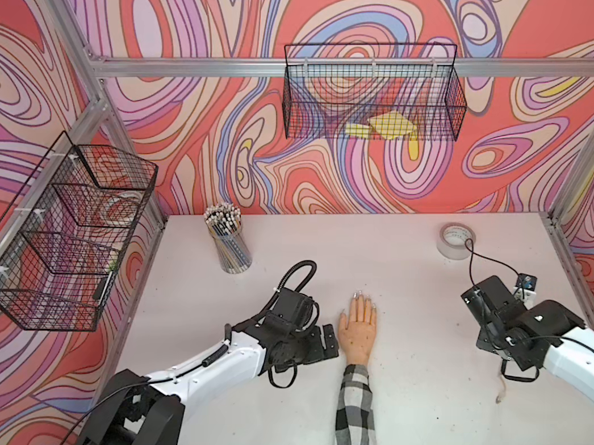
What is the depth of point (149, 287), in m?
1.082
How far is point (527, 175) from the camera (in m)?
1.175
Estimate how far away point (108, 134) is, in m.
1.009
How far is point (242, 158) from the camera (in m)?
1.118
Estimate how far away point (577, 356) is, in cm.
50.5
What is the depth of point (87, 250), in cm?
92.1
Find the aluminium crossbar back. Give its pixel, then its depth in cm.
(99, 67), 89.5 cm
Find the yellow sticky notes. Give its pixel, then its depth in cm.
(393, 125), 93.1 cm
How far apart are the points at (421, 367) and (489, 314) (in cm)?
35.3
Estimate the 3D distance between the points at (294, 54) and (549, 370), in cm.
79.9
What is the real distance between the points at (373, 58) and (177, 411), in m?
0.802
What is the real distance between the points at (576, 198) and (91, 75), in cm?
126.5
